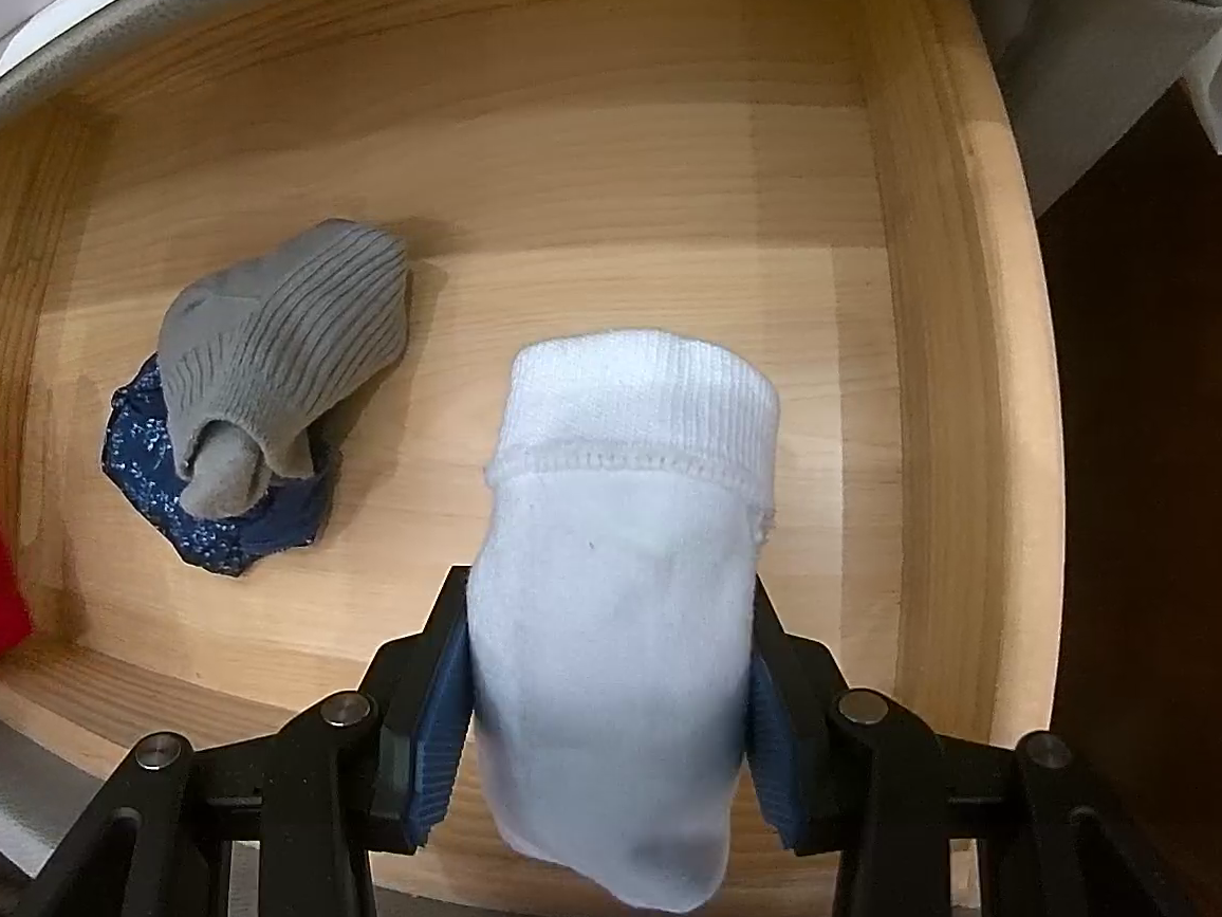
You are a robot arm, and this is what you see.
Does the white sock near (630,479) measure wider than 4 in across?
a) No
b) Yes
a
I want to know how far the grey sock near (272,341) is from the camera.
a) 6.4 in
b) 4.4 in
a
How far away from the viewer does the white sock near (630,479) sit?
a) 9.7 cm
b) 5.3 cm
a
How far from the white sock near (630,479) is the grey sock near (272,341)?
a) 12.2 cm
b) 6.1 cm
a
